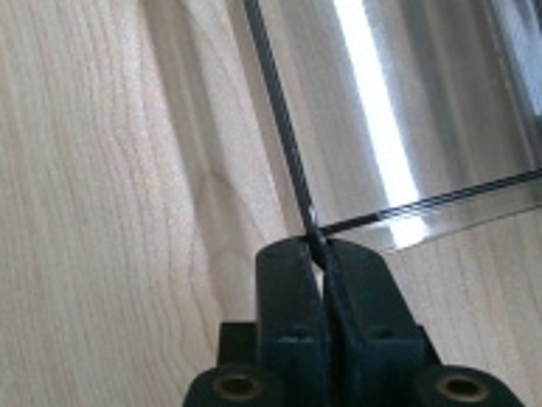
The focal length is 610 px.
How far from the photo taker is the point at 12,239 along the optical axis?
146mm

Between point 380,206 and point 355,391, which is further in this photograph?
point 380,206

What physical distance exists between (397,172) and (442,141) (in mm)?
16

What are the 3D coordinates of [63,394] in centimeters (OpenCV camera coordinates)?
(-5.0, 4.6, 14.3)

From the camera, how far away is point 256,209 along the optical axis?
0.514 ft

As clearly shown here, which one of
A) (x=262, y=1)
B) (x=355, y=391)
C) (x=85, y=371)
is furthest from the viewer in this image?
(x=262, y=1)

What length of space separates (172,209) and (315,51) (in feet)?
0.18

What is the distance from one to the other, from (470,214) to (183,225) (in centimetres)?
7.7

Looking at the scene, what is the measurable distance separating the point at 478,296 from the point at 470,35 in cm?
7.2

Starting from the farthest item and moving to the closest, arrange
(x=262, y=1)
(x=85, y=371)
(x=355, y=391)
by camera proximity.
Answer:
1. (x=262, y=1)
2. (x=85, y=371)
3. (x=355, y=391)

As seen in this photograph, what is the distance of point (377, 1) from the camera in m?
0.17

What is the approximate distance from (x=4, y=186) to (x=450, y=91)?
0.390 feet

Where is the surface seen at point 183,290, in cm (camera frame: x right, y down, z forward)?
(-2.2, 2.2, 15.1)

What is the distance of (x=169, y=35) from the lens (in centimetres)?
16.0

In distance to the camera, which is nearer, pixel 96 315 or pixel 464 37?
pixel 96 315

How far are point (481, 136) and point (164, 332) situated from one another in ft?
0.33

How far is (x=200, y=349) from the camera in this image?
0.15m

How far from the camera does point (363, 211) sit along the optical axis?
0.529 feet

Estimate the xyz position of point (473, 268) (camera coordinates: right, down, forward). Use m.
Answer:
(0.054, 0.018, 0.164)

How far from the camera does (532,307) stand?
0.16m

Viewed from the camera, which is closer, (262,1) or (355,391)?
(355,391)

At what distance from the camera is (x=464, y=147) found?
16.8 cm

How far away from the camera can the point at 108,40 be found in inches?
6.18
